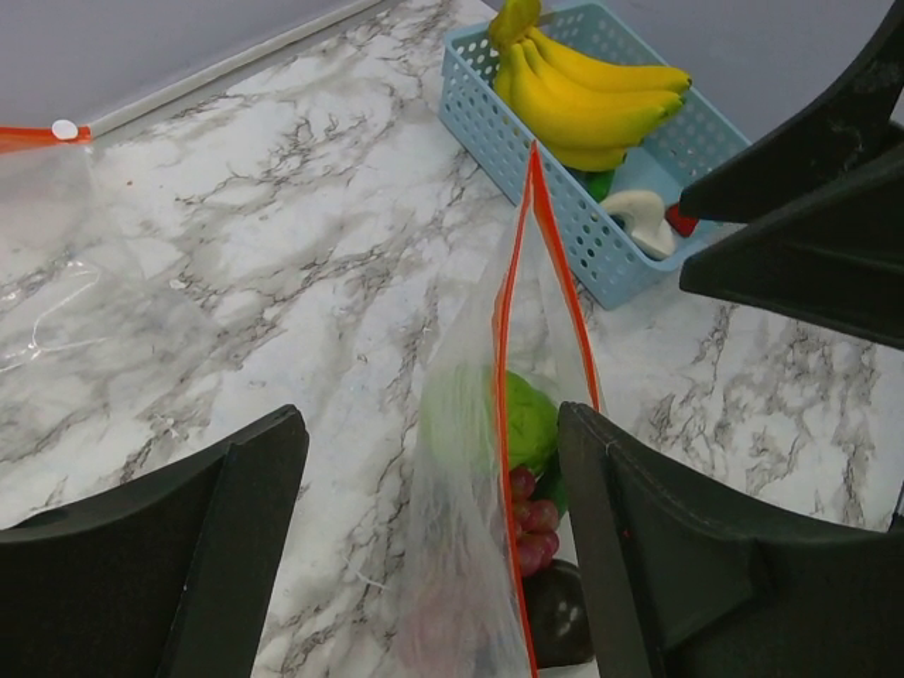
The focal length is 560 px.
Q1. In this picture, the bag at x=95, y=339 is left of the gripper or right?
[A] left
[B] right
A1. A

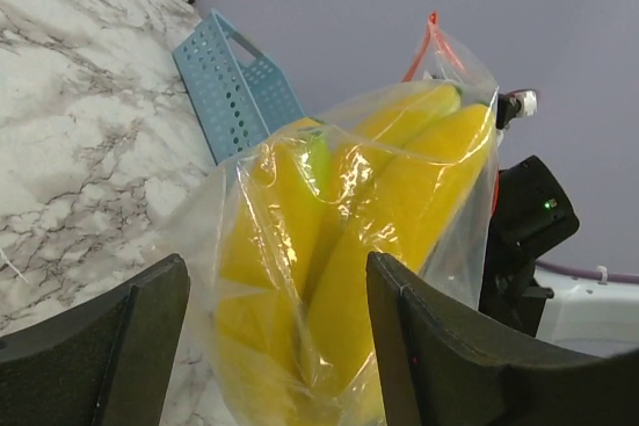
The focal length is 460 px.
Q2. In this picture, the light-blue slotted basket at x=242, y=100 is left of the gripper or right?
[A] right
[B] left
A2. B

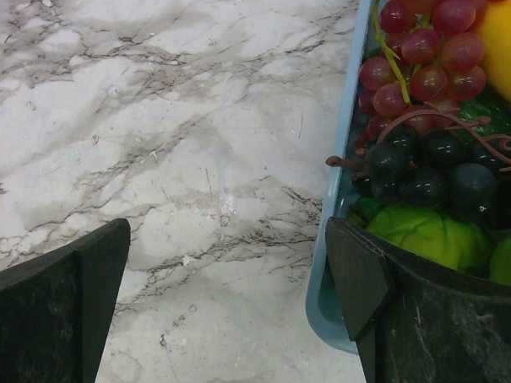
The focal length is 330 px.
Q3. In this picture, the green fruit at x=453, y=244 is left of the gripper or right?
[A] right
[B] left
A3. A

